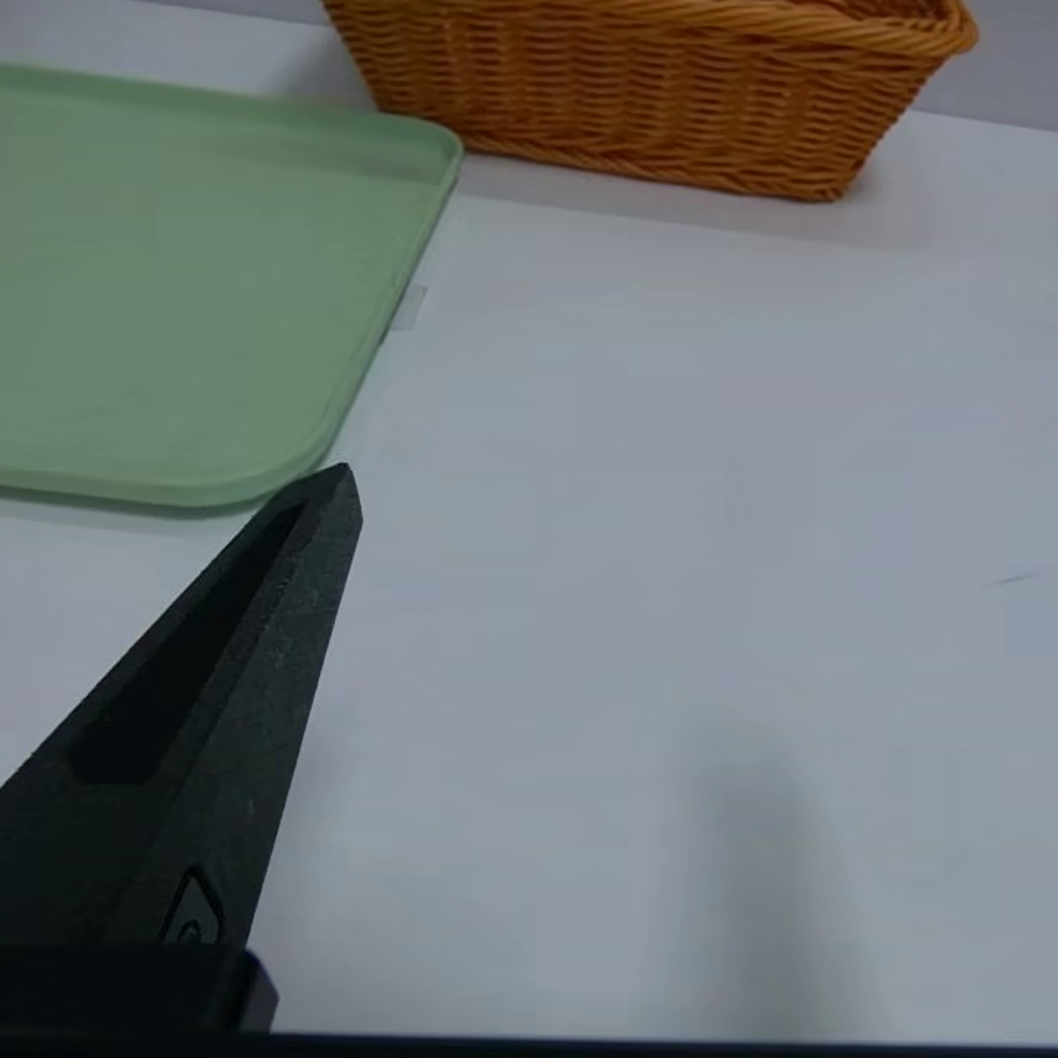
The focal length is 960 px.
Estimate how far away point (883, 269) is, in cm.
41.4
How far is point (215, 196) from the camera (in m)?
0.38
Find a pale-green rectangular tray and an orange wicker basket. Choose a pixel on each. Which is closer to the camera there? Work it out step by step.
Pale-green rectangular tray: pixel (50, 274), depth ≈ 32.9 cm
Orange wicker basket: pixel (717, 93), depth ≈ 40.9 cm
Depths: 32.9 < 40.9
Answer: pale-green rectangular tray
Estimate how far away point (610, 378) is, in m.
0.33
